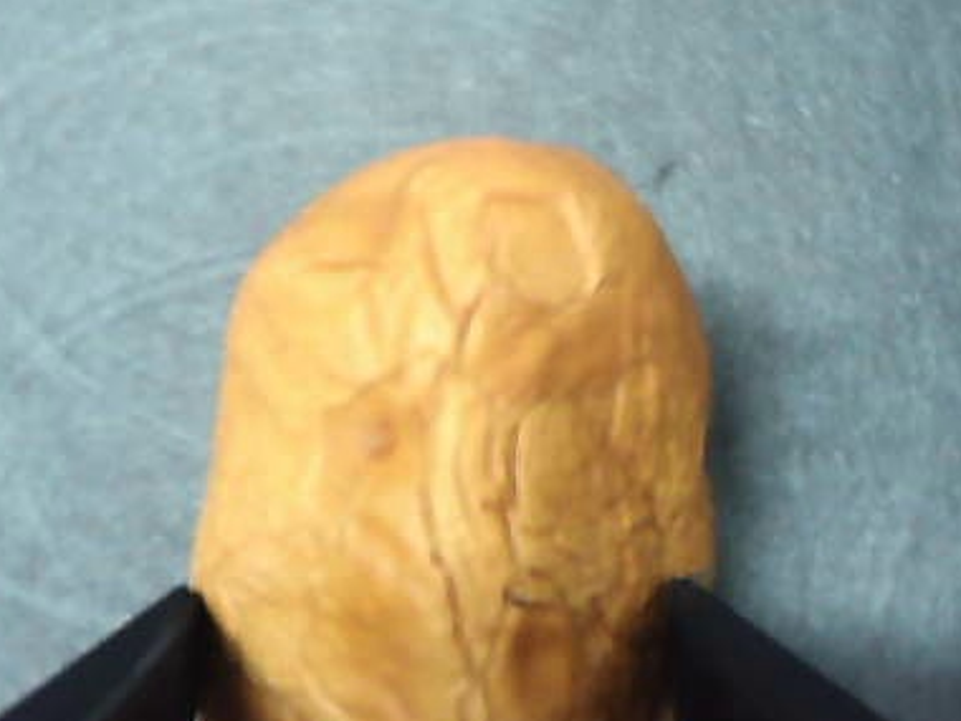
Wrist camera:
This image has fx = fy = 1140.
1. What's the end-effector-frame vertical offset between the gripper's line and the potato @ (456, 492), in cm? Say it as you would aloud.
two centimetres up
